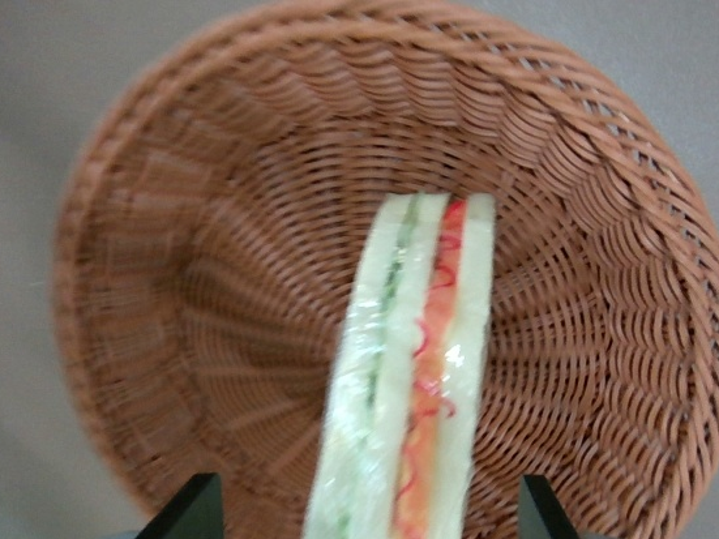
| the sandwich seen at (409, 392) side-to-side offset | 0.4 inches right. |
